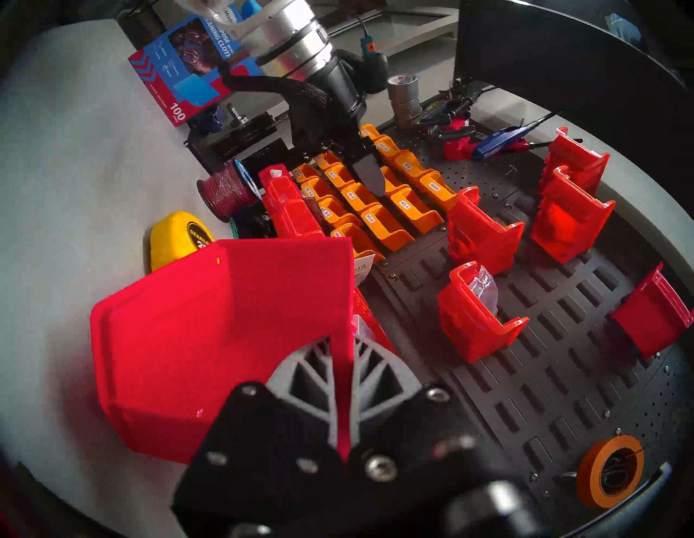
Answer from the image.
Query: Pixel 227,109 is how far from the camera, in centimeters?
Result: Roughly 111 cm.
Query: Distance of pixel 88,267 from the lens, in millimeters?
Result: Roughly 161 mm.
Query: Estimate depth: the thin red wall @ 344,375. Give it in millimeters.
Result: Roughly 102 mm.
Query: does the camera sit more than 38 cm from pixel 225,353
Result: No.
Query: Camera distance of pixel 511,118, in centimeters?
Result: Roughly 83 cm.
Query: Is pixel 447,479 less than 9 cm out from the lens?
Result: Yes.
